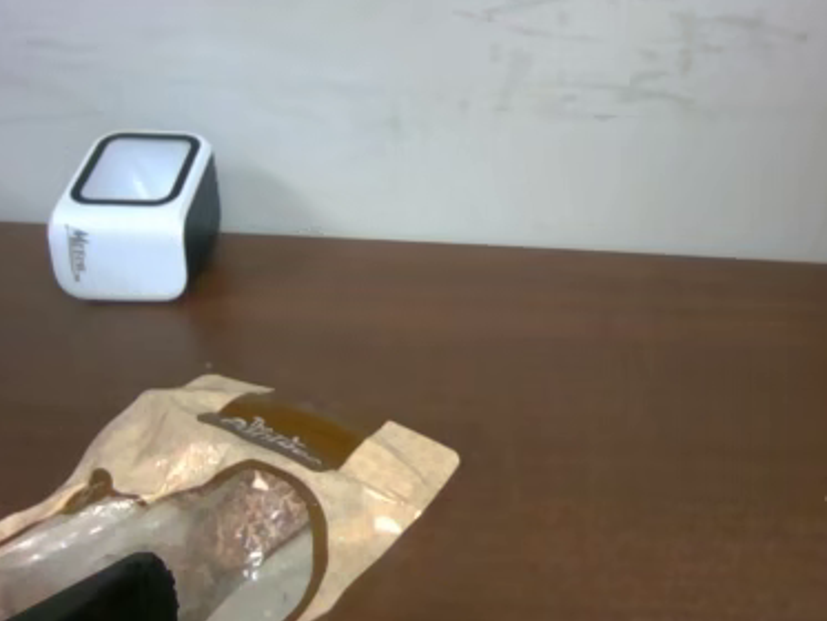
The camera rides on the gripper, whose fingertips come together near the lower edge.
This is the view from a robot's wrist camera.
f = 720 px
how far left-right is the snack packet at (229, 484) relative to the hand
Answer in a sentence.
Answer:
To line the gripper up with the snack packet at (229, 484), it needs to move 12.3 cm to the left.
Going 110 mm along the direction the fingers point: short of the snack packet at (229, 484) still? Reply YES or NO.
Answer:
YES.
